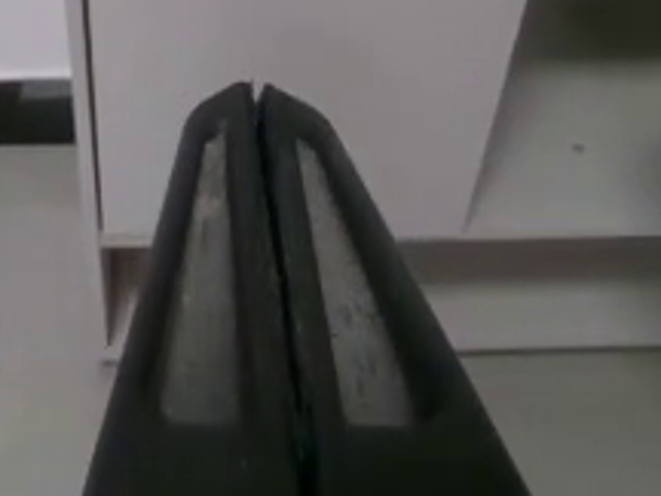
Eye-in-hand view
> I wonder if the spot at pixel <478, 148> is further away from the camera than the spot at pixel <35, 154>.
no
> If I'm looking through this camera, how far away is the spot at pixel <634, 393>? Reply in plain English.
Looks like 29.9 inches.
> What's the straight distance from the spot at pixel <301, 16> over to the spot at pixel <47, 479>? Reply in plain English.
13.7 inches or so.
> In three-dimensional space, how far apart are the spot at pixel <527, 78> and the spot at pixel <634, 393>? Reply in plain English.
roughly 9.3 inches
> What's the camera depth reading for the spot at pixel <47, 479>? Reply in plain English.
Roughly 25.3 inches from the viewpoint.
